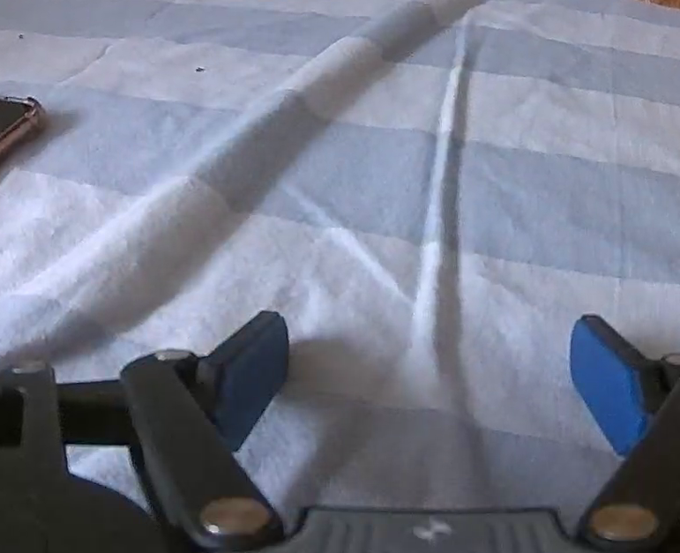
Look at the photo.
In the depth comparison of point (348, 457) and point (668, 238), the closer one is point (348, 457).
From the lens, point (80, 82) is about 286 mm away.
From where the picture was taken, point (89, 250) is about 189 mm away.
The camera sees point (375, 374) at a depth of 159 mm.
Point (668, 238) and point (375, 374) are 104 mm apart.
distance from point (89, 250) to point (97, 474) is roughly 78 mm
Point (97, 474) lies at roughly 134 mm from the camera.
The actual distance between point (348, 457) and point (127, 108) is close to 189 mm.
